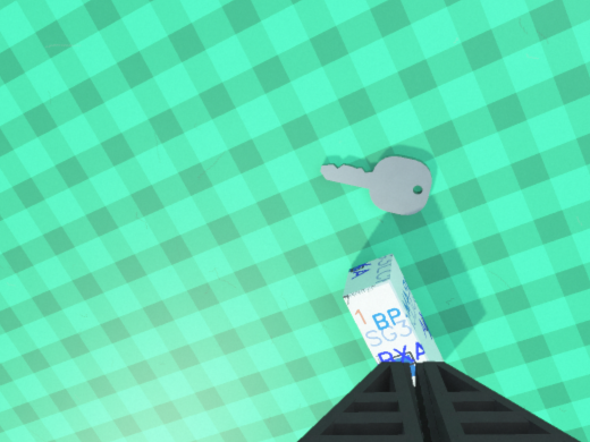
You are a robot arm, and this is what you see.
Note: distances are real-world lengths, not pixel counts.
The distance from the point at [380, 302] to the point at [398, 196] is 4 cm.
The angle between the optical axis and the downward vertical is 25°.
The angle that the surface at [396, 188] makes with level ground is 0°.
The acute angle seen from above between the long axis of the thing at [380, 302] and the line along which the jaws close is 65°.
